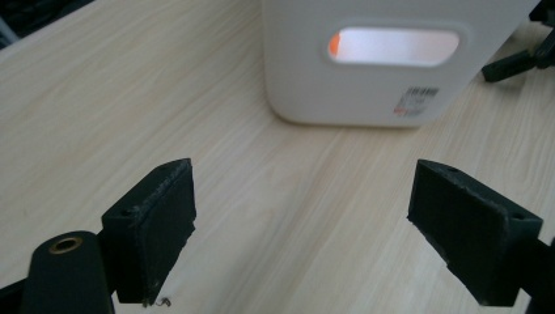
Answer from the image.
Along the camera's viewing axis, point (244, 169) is 9.9 inches out.
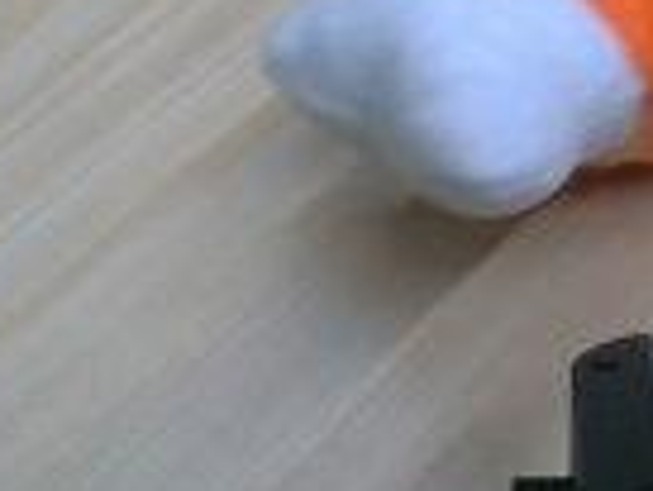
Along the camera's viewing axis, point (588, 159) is 5.4 inches out.
